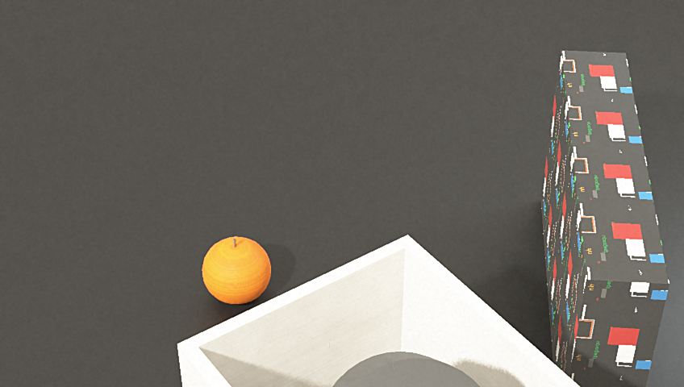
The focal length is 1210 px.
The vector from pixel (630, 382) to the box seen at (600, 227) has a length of 0.13 m.
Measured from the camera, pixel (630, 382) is 0.94 m away.
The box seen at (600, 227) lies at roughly 0.92 m from the camera.
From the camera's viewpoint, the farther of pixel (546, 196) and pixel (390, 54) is pixel (390, 54).
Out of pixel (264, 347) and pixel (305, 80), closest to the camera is pixel (264, 347).
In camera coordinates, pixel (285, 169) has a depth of 1.26 m.
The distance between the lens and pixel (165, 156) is 1.28 m.
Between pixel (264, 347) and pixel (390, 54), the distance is 0.64 m.
